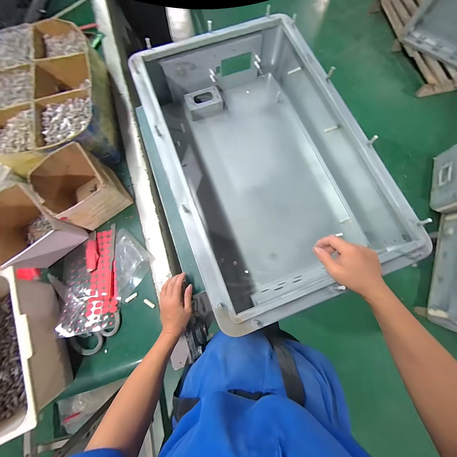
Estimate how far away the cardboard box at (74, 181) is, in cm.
48.0
